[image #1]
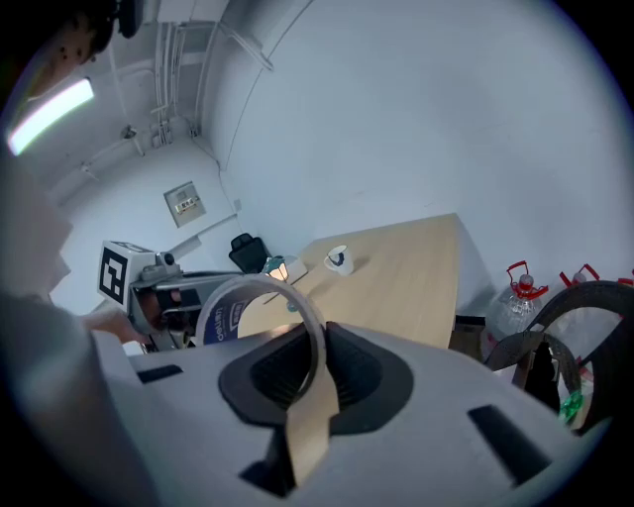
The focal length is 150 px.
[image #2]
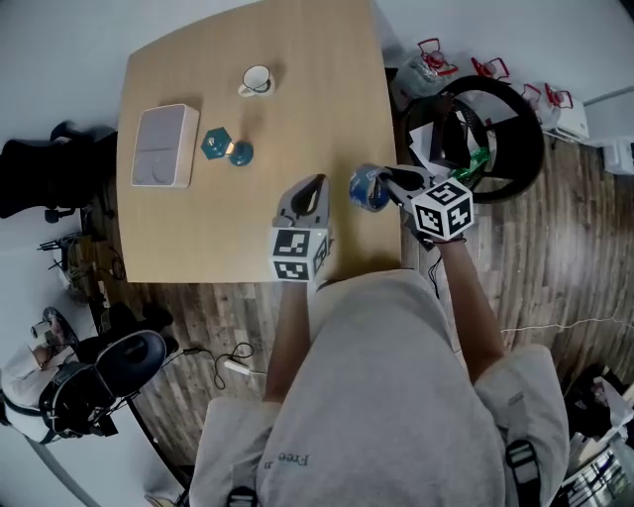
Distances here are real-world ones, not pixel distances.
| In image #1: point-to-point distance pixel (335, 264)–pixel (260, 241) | 1.886 metres |
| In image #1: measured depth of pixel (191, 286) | 0.125 metres |
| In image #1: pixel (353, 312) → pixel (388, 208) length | 0.600 metres |
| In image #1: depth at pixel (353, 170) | 0.748 metres |
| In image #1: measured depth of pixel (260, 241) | 2.157 metres |
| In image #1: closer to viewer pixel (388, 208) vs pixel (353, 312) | Pixel (353, 312) |
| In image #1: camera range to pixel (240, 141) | 1.289 metres |
